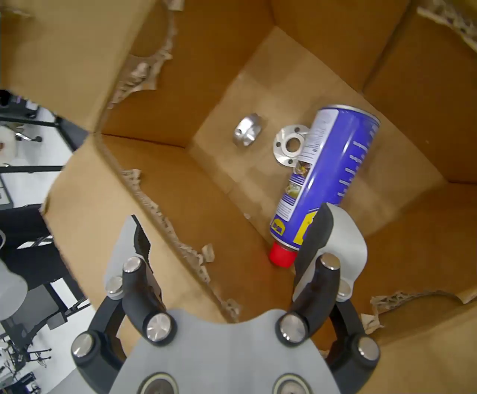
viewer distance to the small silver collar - 25.3 centimeters
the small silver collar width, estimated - 3.2 centimeters
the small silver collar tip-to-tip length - 4.9 centimeters
